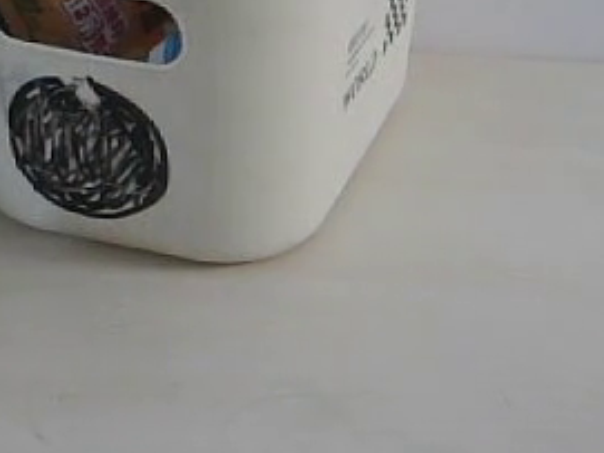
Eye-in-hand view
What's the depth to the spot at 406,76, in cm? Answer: The depth is 63.6 centimetres.
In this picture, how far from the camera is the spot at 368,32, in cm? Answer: About 47.8 centimetres from the camera.
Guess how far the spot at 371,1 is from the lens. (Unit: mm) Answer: It's 468 millimetres away.
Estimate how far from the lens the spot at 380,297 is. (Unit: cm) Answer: That's 45.4 centimetres.
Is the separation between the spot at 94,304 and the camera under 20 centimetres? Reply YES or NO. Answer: NO
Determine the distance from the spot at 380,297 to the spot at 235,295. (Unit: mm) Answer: Approximately 59 millimetres.
